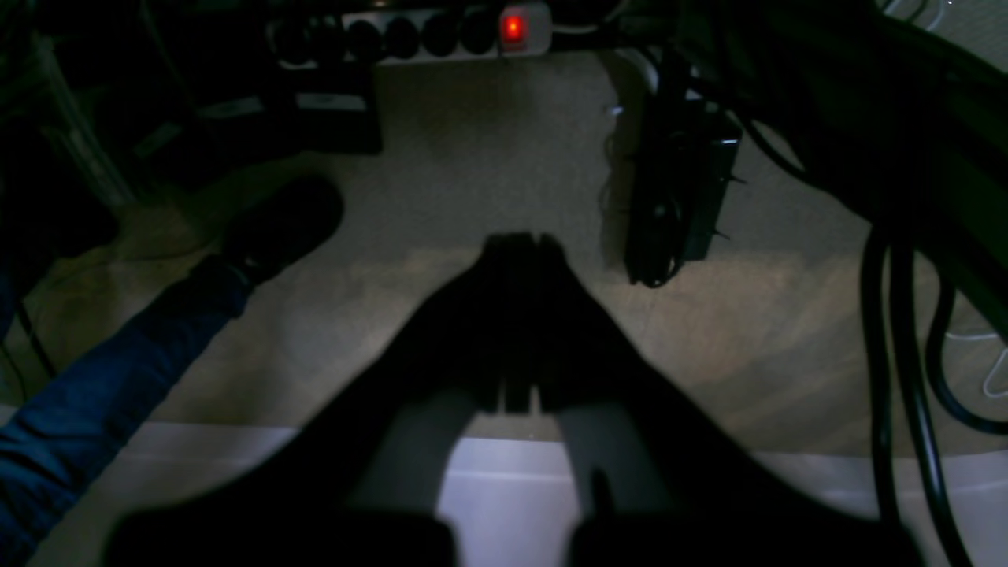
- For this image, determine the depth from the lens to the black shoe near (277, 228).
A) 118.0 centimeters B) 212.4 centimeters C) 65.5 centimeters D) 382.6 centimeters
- C) 65.5 centimeters
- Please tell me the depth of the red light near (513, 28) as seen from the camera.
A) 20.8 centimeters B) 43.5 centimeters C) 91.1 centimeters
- B) 43.5 centimeters
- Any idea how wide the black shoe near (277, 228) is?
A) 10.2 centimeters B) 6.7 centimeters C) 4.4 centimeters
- A) 10.2 centimeters
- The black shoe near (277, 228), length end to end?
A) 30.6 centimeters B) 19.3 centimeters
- B) 19.3 centimeters
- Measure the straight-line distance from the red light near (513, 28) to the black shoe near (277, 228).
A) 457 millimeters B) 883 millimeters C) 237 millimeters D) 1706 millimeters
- A) 457 millimeters
